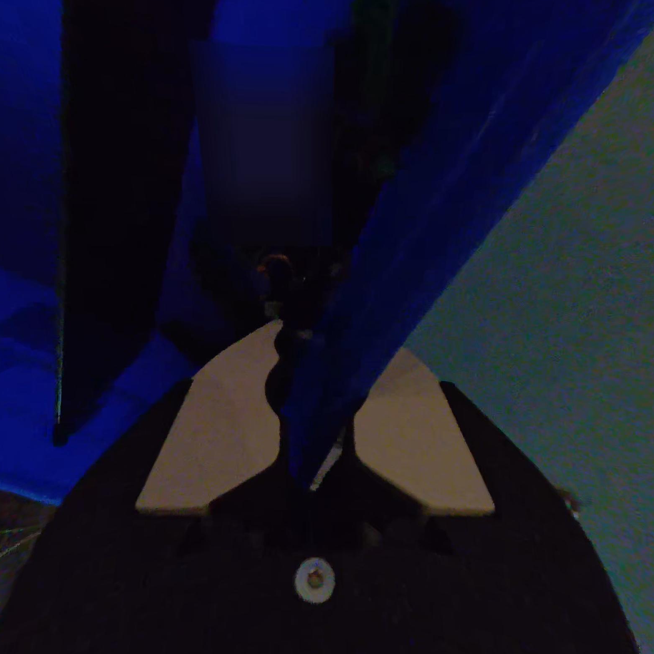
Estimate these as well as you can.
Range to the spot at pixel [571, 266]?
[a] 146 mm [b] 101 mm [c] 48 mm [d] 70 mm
[a] 146 mm
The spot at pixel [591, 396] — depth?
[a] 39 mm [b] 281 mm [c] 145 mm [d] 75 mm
[c] 145 mm
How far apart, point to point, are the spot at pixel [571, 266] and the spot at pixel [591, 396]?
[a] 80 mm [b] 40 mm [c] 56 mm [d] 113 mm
[c] 56 mm
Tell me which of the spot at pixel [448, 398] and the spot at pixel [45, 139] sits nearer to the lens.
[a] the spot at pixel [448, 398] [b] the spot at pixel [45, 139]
[a] the spot at pixel [448, 398]
